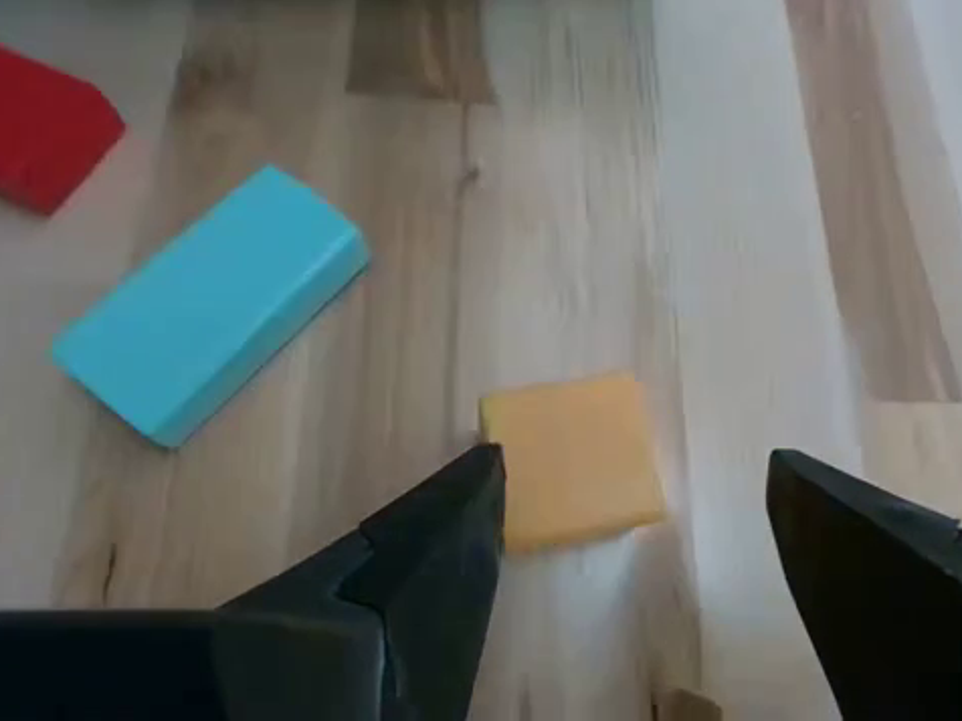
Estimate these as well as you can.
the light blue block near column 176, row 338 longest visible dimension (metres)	0.06
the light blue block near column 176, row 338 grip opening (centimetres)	3
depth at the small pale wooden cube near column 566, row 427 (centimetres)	12
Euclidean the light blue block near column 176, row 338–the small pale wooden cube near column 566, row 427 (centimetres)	8
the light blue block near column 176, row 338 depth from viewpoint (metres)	0.13
